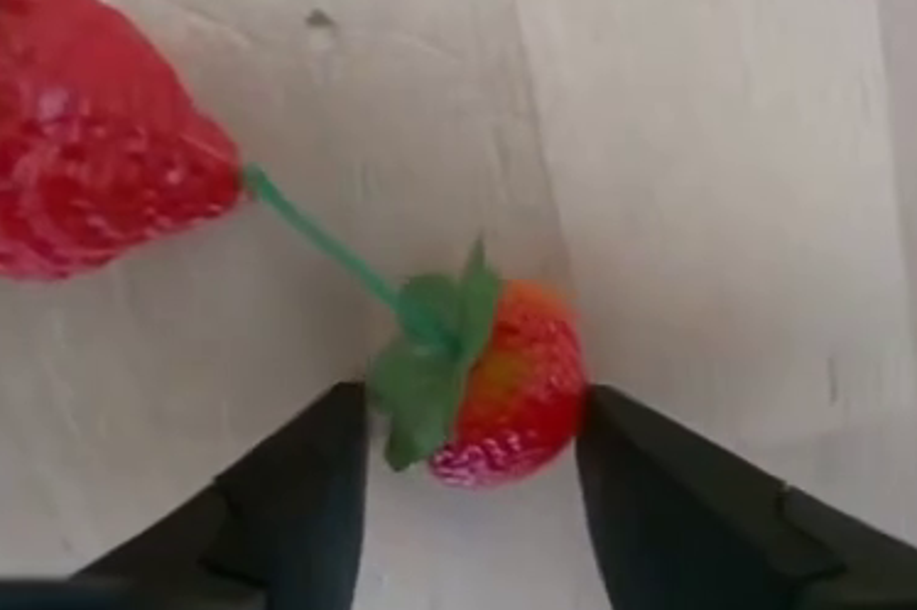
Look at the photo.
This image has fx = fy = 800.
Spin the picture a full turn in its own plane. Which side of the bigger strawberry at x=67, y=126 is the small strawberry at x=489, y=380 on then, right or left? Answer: Right.
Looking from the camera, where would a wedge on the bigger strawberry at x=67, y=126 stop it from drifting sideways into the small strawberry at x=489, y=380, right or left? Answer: Right.
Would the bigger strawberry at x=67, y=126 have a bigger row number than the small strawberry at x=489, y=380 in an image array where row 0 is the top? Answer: No.
